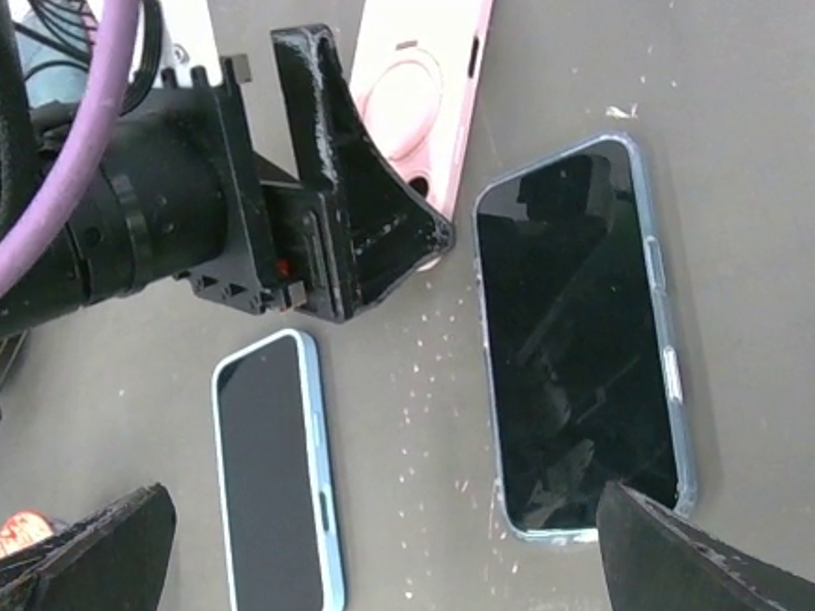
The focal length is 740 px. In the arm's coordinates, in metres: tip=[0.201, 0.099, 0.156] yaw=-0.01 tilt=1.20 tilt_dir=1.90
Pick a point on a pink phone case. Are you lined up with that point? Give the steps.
Pink phone case: at (427, 14)
Spot straight below the gripper: (660, 521)
Gap right in the image ≈ -0.086 m
Gap up in the image ≈ 0.238 m
Image right, in the arm's axes = (cos(yaw), sin(yaw)) = (cos(-0.01), sin(-0.01)) = (1.000, -0.010)
Image up, in the arm's axes = (-sin(yaw), cos(yaw)) = (0.010, 1.000)
Move = gap right · image right + gap up · image up = -0.086 · (1.000, -0.010) + 0.238 · (0.010, 1.000) = (-0.084, 0.239) m
New position = tip + move = (0.201, 0.099) + (-0.084, 0.239) = (0.117, 0.338) m
Length of the move = √((-0.084)² + 0.239²) = 0.253 m
Lined up (within 0.02 m)? 0.253 ≥ 0.02, so no
